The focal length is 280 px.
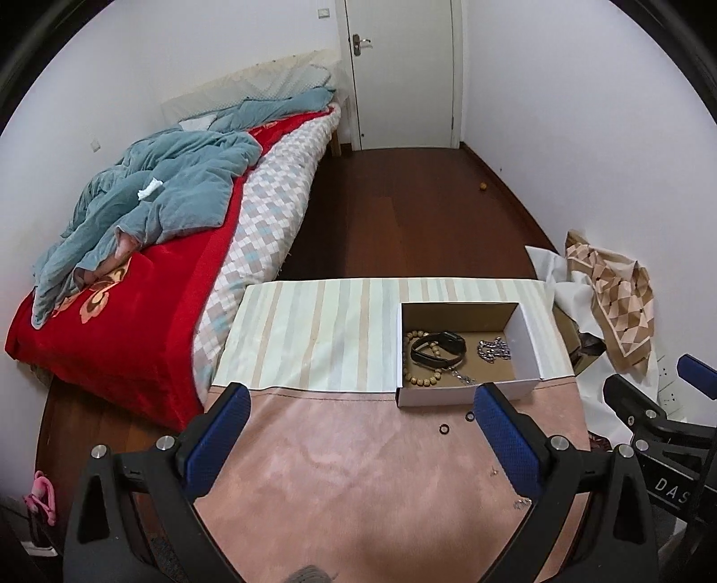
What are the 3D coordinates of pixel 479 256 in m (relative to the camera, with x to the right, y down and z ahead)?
(0.541, -0.220, 1.162)

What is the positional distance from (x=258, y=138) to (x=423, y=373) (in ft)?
4.234

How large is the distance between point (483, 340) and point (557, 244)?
1.034 metres

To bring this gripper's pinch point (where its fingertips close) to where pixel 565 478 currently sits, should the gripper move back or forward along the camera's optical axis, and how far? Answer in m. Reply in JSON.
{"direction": "back", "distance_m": 0.083}

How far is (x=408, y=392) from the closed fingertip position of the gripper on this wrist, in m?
0.186

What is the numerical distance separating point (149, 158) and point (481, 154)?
2.073 m

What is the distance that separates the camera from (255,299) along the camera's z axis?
0.483 meters

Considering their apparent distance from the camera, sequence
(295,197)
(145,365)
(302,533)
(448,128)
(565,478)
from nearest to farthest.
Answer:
(565,478) → (302,533) → (145,365) → (295,197) → (448,128)

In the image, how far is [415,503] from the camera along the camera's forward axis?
260mm

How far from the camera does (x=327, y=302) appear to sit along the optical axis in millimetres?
466

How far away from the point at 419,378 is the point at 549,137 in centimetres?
128.3

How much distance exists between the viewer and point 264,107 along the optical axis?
57.21 inches

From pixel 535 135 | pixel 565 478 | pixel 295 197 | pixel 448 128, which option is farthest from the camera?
pixel 448 128

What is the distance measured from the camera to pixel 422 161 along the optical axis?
1.867 m

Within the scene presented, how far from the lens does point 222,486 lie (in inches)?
10.85

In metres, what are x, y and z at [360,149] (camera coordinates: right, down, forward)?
(-0.001, -1.338, 2.103)

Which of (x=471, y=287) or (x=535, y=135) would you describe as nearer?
(x=471, y=287)

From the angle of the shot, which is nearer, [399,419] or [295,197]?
[399,419]

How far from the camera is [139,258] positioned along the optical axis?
1.751 ft

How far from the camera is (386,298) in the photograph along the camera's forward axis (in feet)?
1.508

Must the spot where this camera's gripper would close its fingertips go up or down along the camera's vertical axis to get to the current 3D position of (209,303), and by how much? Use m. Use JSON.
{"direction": "up", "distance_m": 0.037}

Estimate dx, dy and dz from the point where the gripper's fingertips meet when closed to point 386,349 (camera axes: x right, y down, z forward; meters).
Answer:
(0.038, 0.031, 0.270)

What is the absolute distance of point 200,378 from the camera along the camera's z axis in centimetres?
38.0

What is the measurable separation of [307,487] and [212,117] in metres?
2.333

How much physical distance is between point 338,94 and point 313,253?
1.338m

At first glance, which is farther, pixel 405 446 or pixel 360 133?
pixel 360 133

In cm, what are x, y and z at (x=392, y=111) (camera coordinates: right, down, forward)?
(26.1, -156.6, 182.4)
